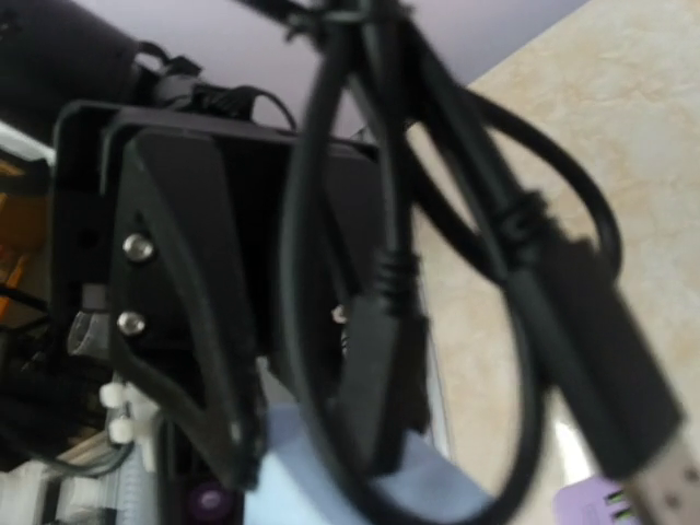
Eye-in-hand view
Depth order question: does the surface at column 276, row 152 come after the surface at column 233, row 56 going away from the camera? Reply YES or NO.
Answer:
NO.
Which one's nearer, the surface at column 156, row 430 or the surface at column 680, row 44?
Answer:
surface at column 156, row 430
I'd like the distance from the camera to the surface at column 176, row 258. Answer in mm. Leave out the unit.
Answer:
98
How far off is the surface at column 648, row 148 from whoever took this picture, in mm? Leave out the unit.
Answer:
352
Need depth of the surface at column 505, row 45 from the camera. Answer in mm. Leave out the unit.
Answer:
531
